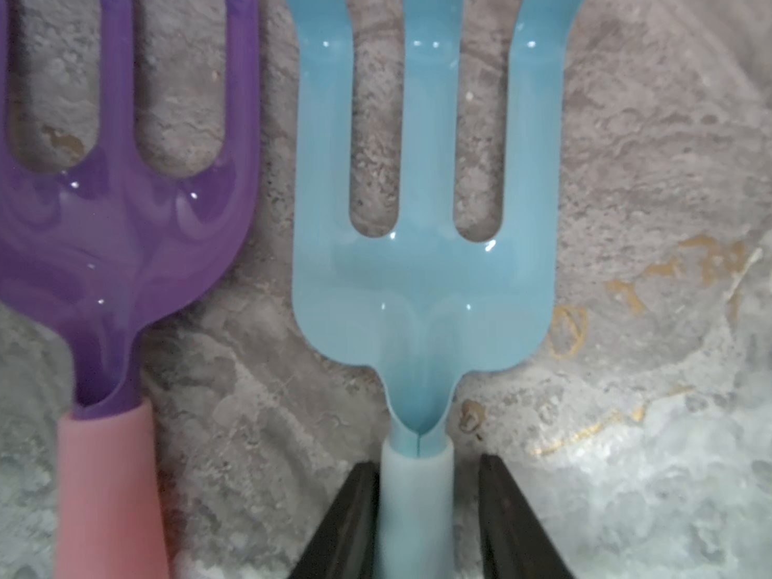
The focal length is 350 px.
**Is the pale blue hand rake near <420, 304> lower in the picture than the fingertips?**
Nope.

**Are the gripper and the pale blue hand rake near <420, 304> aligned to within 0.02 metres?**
Nope.

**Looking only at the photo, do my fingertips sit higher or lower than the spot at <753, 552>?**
Higher.

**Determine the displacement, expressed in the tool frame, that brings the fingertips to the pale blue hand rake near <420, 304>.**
Left by 0.002 metres; up by 0.042 metres; forward by 0.013 metres.

